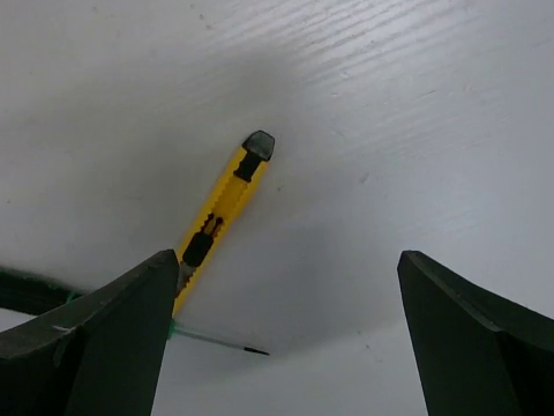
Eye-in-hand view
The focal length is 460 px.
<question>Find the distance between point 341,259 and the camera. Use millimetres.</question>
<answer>roughly 222mm</answer>
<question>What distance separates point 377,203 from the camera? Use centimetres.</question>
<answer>roughly 21.4cm</answer>
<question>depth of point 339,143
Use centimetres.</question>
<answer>roughly 20.6cm</answer>
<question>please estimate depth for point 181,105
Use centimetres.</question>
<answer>roughly 20.2cm</answer>
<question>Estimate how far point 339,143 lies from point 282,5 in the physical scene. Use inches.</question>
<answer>roughly 2.6in</answer>
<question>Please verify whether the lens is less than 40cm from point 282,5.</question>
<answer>yes</answer>
